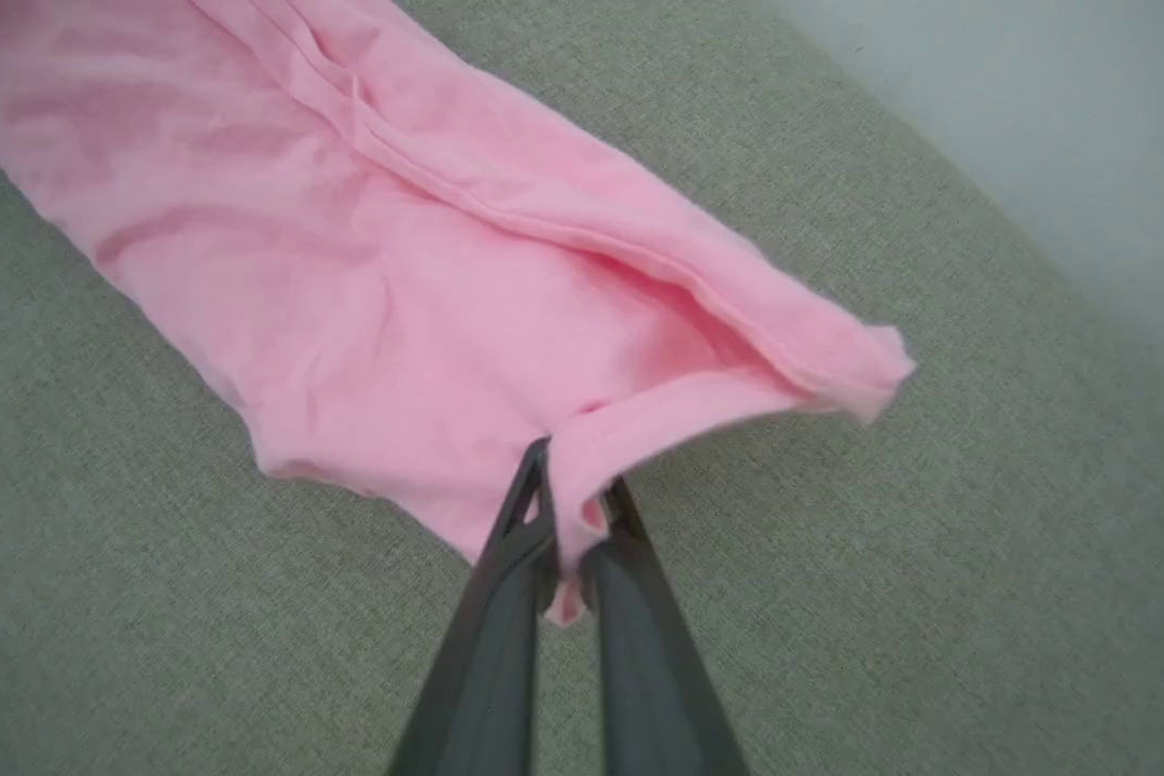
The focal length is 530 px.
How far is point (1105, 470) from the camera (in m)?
0.218
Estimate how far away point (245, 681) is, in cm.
17.4
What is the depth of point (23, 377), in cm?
19.1
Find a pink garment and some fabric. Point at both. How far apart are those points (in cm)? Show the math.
Pink garment: pixel (430, 281), depth: about 15.7 cm
Fabric: pixel (967, 574), depth: about 19.6 cm
Offset in the image plane: about 21.7 cm
Depth offset = 19.6 - 15.7 = 3.9 cm
Total distance = sqrt(offset in the image plane^2 + depth offset^2) = sqrt(21.7^2 + 3.9^2) = 22.0 cm
